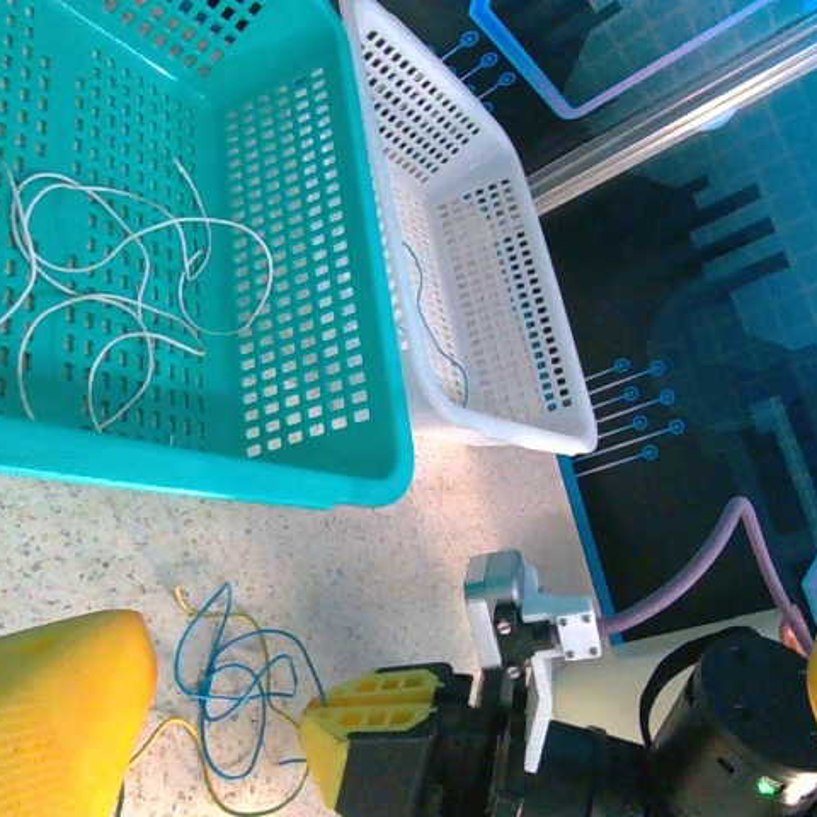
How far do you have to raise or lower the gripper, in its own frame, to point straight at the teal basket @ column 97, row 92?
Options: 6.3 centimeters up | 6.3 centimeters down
6.3 centimeters up
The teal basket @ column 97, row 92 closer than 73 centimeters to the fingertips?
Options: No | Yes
Yes
